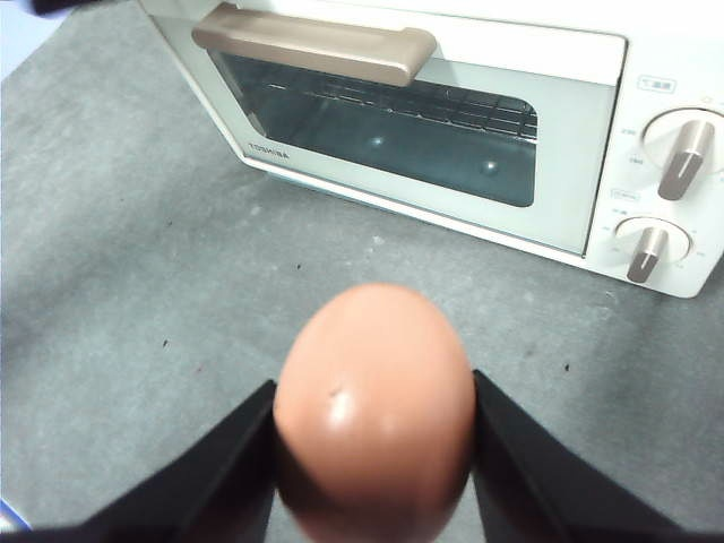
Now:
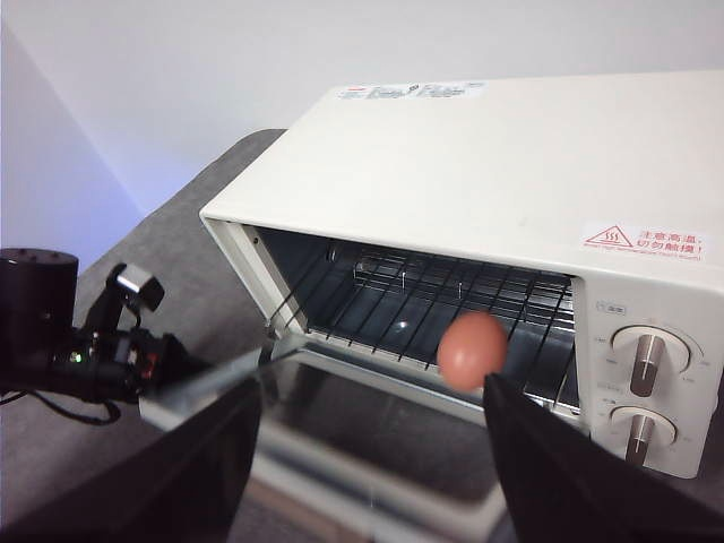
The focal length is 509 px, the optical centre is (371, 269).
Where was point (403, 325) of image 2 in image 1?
[379, 141]
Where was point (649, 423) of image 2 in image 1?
[663, 235]
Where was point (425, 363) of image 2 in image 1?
[407, 179]
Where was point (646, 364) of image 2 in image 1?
[690, 156]
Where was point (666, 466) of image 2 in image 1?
[666, 285]
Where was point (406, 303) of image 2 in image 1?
[383, 115]
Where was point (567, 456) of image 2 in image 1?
on the gripper
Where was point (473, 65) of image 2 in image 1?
out of view
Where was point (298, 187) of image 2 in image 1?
out of view
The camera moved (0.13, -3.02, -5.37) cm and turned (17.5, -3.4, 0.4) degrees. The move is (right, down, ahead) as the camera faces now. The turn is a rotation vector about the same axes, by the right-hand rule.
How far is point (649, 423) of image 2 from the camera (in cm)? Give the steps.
Match in image 1: (663, 235)
Lens distortion: small
With the camera's turn undone = (663, 235) rotated by (-17.5, 3.4, -0.4) degrees = (714, 392)
Shift in x = 714 - 649 = 65 px
Pixels from centre = 714 - 371 = 343 px
Depth = (focal length * move right - pixels from centre * move ahead) / shift = (509 * 0.13 - 343 * (-5.37)) / 65 = (66.17 - (-1841.91)) / 65 = 1908.08 / 65 = 29.4 cm
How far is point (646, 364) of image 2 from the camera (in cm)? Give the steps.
Match in image 1: (690, 156)
Lens distortion: small
With the camera's turn undone = (690, 156) rotated by (-17.5, 3.4, -0.4) degrees = (726, 310)
Shift in x = 726 - 646 = 80 px
Pixels from centre = 726 - 371 = 355 px
Depth = (focal length * move right - pixels from centre * move ahead) / shift = (509 * 0.13 - 355 * (-5.37)) / 80 = (66.17 - (-1906.35)) / 80 = 1972.52 / 80 = 24.7 cm
